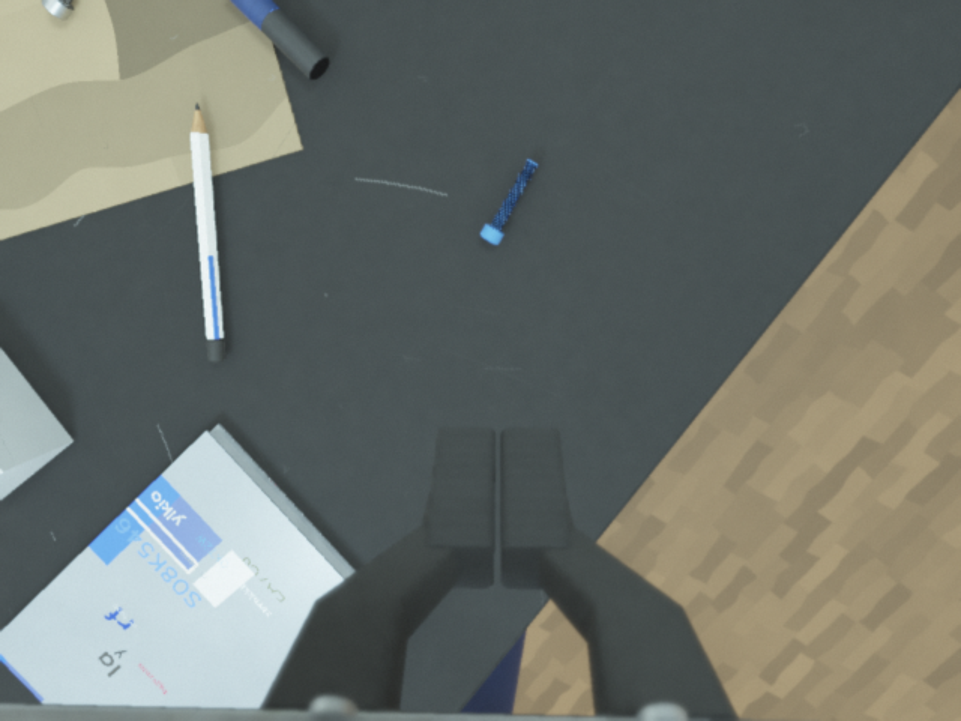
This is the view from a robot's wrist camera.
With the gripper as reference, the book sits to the left.
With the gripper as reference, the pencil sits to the left.
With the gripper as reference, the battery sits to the left.
